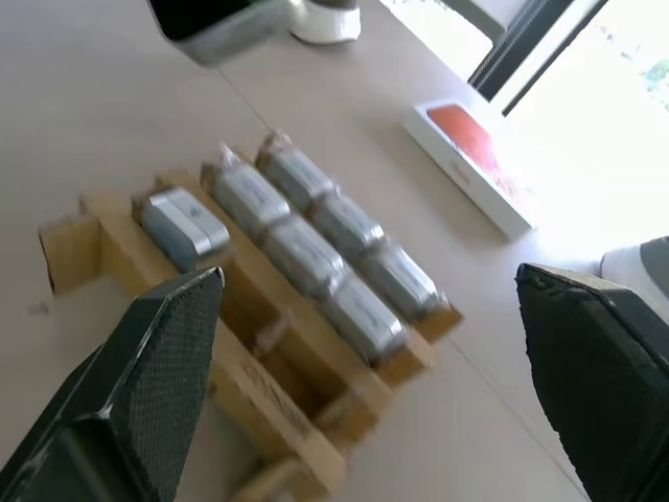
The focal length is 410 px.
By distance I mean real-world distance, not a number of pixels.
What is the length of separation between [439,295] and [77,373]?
0.222m

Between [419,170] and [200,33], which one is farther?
[419,170]

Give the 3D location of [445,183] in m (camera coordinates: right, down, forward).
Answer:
(0.119, -0.068, 0.427)

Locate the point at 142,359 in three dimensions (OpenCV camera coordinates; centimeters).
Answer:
(-2.9, 1.7, 6.3)

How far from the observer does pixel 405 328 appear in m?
0.231

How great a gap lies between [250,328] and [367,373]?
6.6cm

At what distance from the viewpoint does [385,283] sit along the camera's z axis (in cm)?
25.3

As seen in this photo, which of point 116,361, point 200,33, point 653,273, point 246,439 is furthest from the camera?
point 653,273

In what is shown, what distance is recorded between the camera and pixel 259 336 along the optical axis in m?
0.207

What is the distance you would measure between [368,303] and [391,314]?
1.4 cm

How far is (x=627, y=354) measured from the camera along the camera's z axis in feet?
0.205

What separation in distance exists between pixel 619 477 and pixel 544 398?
0.075 ft

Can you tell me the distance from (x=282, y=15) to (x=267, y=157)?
11.4 cm

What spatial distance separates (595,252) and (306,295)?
0.389 m

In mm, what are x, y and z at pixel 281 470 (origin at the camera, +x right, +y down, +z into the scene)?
(-21, 95, 177)

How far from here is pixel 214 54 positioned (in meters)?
0.170

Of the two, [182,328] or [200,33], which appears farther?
[200,33]

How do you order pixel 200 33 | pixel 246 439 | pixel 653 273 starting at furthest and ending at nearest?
pixel 653 273, pixel 246 439, pixel 200 33

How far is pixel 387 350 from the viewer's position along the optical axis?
0.722 feet

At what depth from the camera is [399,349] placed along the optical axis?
0.227m

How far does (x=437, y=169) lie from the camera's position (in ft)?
1.430

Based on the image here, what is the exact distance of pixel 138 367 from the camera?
6.2 centimetres

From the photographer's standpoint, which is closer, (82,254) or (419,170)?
(82,254)
